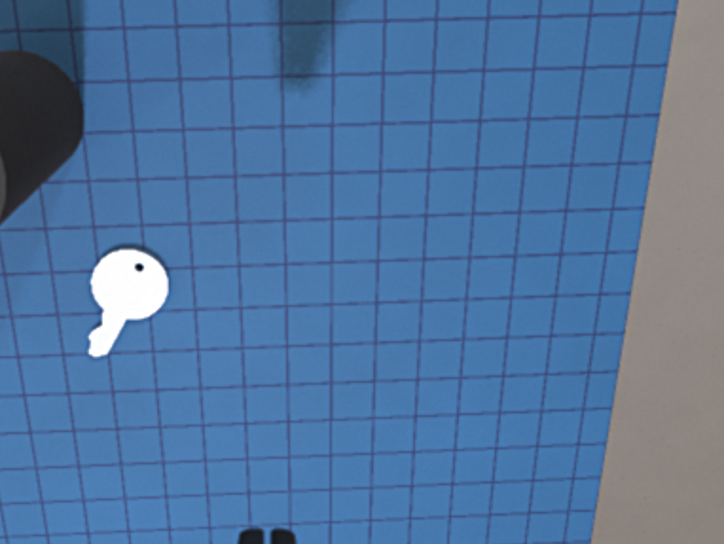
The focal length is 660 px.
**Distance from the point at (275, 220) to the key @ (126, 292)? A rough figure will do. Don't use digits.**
six centimetres

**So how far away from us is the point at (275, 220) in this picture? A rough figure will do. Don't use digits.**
twenty-two centimetres

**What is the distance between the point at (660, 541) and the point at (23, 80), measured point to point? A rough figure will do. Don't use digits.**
one hundred fifty centimetres

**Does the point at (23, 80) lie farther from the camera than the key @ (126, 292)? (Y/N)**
N

